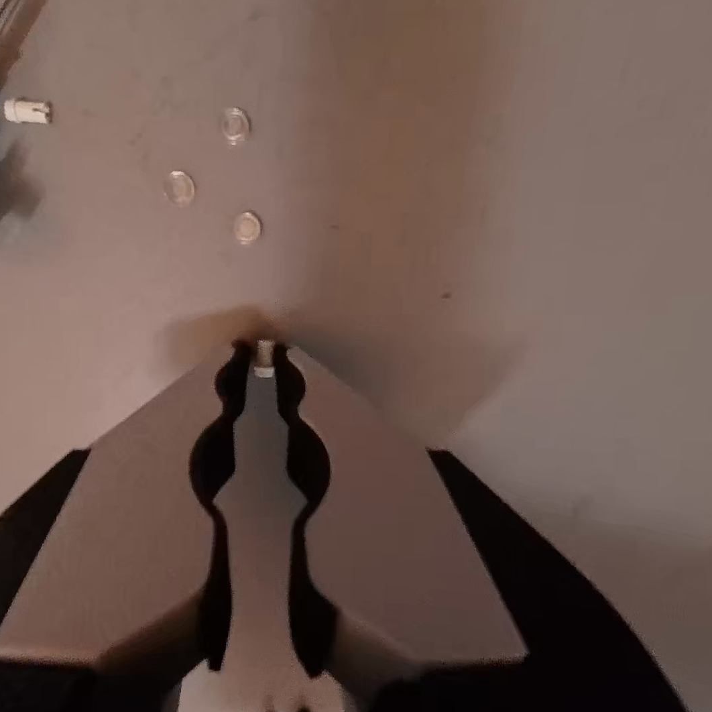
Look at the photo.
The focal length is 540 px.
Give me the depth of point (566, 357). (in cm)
16.4 centimeters, roughly.
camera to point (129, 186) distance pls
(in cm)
About 14.1 centimeters.
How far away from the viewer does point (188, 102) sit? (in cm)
It's about 14.1 centimeters away.
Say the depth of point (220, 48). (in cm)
It's about 14.0 centimeters away.
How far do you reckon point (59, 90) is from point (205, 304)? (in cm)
Approximately 6.6 centimeters.
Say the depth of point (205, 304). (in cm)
The depth is 14.8 centimeters.
